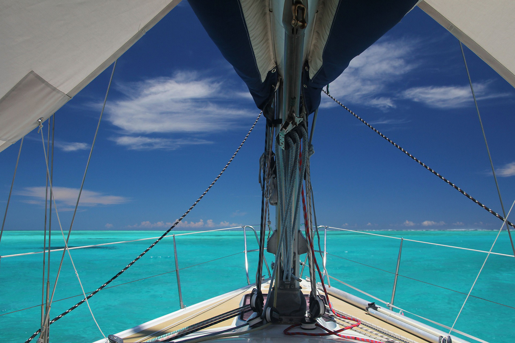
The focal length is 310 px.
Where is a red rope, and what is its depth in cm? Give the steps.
Pixel: (325, 291)
Edge pixels: (299, 154), (339, 336)
Size in the image = sqrt((339 - 299)^2 + (336 - 154)^2) = 186 px
Actual size: about 128.6 cm
Distance = focal length * actual size / size in the image = 310 * 128.6 / 186 = 214.3 cm
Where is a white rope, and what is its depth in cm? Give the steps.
Pixel: (65, 244)
Edge pixels: (41, 124), (105, 340)
Size in the image = sqrt((105 - 41)^2 + (340 - 124)^2) = 225 px
Actual size: about 141.6 cm
Distance = focal length * actual size / size in the image = 310 * 141.6 / 225 = 195.1 cm
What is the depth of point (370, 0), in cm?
141.0
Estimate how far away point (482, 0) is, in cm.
172.1
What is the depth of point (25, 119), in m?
1.714
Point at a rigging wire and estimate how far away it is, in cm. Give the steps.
Pixel: (129, 282)
Edge pixels: (0, 315), (241, 251)
Size in the image = sqrt((241 - 0)^2 + (315 - 251)^2) = 249 px
Actual size: about 210.6 cm
Distance = focal length * actual size / size in the image = 310 * 210.6 / 249 = 262.2 cm
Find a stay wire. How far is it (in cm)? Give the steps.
Pixel: (45, 229)
Edge pixels: (42, 326), (48, 119)
Size in the image = sqrt((48 - 42)^2 + (326 - 119)^2) = 207 px
Actual size: about 124.6 cm
Distance = focal length * actual size / size in the image = 310 * 124.6 / 207 = 186.6 cm
